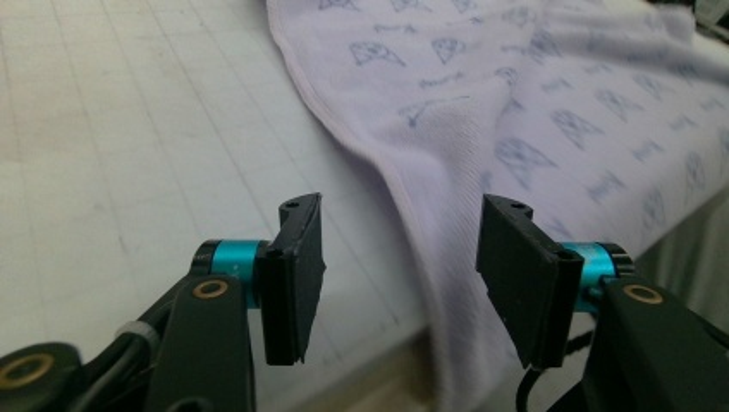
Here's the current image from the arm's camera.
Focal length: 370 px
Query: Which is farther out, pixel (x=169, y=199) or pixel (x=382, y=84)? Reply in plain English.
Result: Pixel (x=382, y=84) sits farther back.
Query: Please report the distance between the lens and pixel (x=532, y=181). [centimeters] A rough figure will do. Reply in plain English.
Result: The depth is 16 centimetres.
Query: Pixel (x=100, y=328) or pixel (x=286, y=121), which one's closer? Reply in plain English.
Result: That would be pixel (x=100, y=328).
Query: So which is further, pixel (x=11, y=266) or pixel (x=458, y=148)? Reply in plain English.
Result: I'd go with pixel (x=458, y=148).
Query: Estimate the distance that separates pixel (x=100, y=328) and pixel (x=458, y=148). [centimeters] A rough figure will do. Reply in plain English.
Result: Approximately 13 centimetres.
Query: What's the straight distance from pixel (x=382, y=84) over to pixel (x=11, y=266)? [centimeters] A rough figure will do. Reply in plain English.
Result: It's about 15 centimetres.
